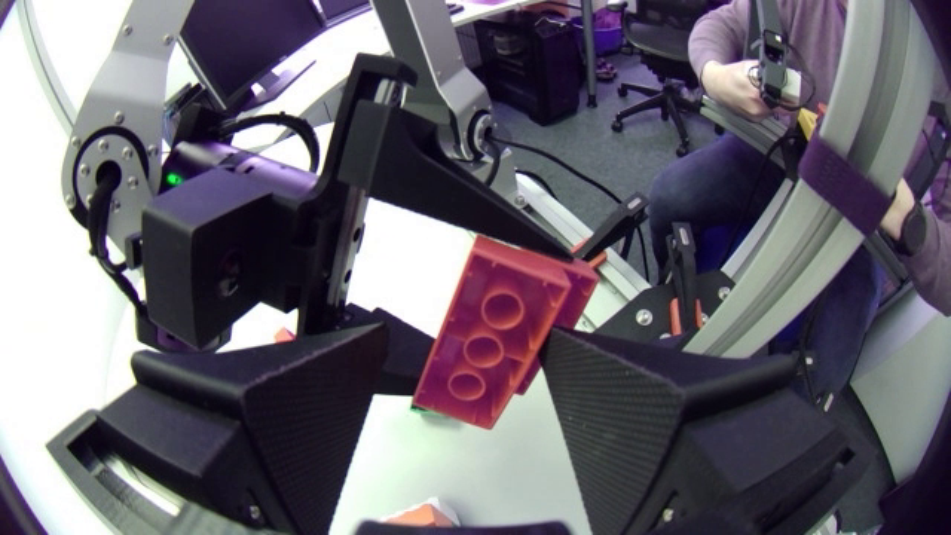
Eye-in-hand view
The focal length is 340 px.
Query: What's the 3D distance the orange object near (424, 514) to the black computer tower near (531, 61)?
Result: 171.6 cm
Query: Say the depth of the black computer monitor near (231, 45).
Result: 83.5 cm
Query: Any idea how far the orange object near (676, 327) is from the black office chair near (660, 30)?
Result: 169.2 cm
